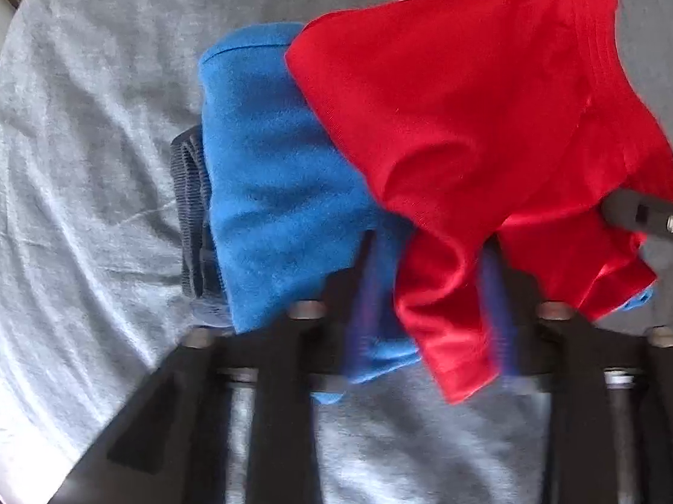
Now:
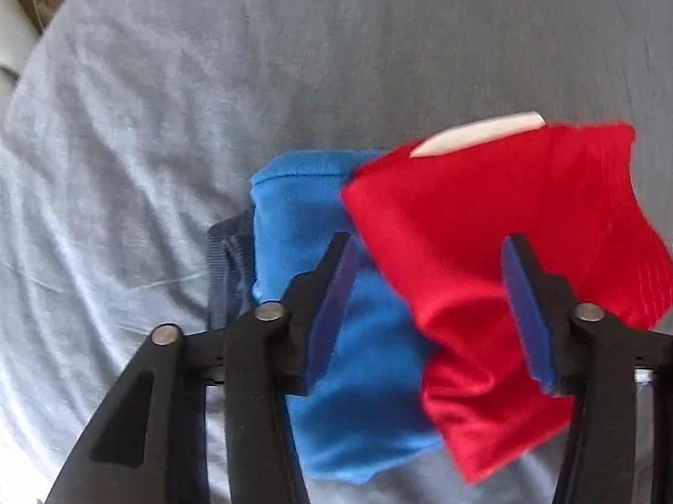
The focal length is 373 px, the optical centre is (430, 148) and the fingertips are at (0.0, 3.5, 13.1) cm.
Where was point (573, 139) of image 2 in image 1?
[539, 0]
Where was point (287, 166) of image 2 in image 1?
[233, 41]
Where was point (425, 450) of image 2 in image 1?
[402, 362]
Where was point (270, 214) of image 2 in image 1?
[215, 92]
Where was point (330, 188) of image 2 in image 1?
[277, 58]
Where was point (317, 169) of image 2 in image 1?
[263, 40]
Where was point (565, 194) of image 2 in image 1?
[533, 60]
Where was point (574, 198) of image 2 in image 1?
[543, 64]
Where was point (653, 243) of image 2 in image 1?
[644, 120]
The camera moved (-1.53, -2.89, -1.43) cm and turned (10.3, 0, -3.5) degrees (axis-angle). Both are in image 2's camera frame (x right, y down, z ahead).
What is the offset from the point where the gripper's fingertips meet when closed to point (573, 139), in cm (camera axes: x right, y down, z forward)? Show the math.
In image 1: (539, 0)
Lens distortion: too large to triangulate
Depth ≈ 17.5 cm
Right of the camera ≈ 7.0 cm
Down from the camera ≈ -0.4 cm
From the fingertips = (right, down, depth) - fingertips = (7.0, -0.4, 17.5) - (0.0, 3.5, 13.1) = (7.0, -3.9, 4.4) cm
Is that point where the fingertips would close? no
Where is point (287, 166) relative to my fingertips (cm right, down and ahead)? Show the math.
In image 1: (233, 41)
Lens distortion: too large to triangulate
Depth ≈ 14.3 cm
Right of the camera ≈ -5.8 cm
Down from the camera ≈ 0.7 cm
From the fingertips = (right, down, depth) - fingertips = (-5.8, 0.7, 14.3) - (0.0, 3.5, 13.1) = (-5.8, -2.8, 1.2) cm
Is that point where the fingertips would close? no
